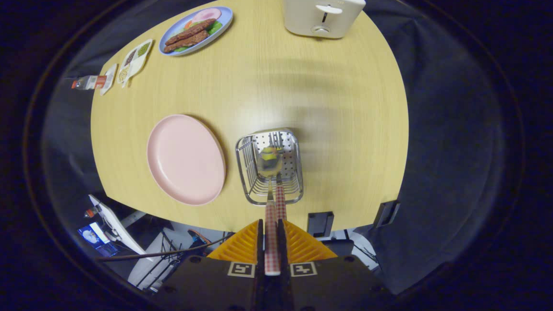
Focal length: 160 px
What's the distance from my viewpoint to the pink plate at 185,159? Measure in mm. Answer: 293
Who's farther from the camera here, pixel 185,145 or pixel 242,264? Answer: pixel 185,145
Depth of the desk at 345,123 from the viewer? Measure in mm. Answer: 267
Measure the straight-line distance from pixel 158,231 to the desk at 345,123. Measure in mm. Answer: 1898
Determine the distance from the pink plate at 185,159 to pixel 230,80. Measure in mm. Answer: 209
Give me the range from the camera to pixel 337,162. Measure in mm. Answer: 286
